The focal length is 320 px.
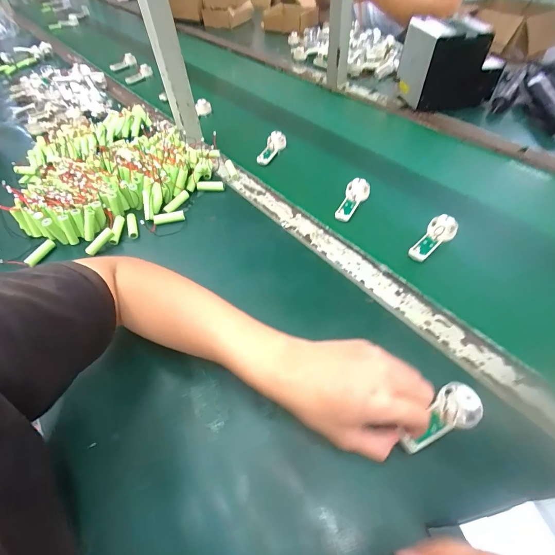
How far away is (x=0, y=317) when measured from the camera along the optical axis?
0.754ft

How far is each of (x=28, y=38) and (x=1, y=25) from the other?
189 mm

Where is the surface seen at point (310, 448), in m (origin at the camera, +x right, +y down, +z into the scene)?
(0.033, 0.172, 0.323)

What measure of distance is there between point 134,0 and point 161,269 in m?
1.958

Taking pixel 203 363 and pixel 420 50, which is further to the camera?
pixel 420 50

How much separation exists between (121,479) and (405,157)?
0.838 meters

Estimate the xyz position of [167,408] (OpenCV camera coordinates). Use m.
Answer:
(-0.121, 0.144, 0.355)

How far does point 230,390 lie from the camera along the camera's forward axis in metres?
0.359

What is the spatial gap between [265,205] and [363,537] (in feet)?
1.503

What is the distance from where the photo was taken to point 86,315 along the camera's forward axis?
288mm

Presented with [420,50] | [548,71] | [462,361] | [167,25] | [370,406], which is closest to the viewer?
[370,406]

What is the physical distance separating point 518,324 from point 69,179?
33.45 inches

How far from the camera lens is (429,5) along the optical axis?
3.215 ft

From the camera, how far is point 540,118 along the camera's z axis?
0.684 metres

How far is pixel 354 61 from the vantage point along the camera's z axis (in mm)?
897

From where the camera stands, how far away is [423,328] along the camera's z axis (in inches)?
15.54

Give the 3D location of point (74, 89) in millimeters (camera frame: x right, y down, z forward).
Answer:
(-570, -526, 903)

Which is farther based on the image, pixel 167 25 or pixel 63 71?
pixel 63 71

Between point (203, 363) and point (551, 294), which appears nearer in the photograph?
point (203, 363)

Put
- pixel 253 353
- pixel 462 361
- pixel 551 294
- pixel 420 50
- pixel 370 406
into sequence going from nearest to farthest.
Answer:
pixel 370 406, pixel 253 353, pixel 462 361, pixel 551 294, pixel 420 50

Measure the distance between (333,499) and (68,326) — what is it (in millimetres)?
283

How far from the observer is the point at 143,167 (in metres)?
0.556

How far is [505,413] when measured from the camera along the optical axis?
0.330 meters
